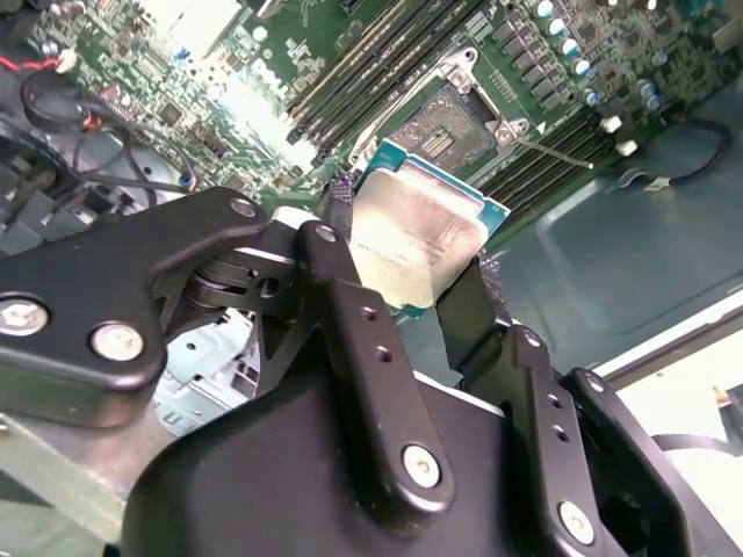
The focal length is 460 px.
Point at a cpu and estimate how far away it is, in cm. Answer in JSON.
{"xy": [418, 231], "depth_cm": 14.2}
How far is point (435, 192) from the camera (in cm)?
13.8
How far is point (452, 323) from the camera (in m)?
0.146
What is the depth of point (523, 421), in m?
0.087
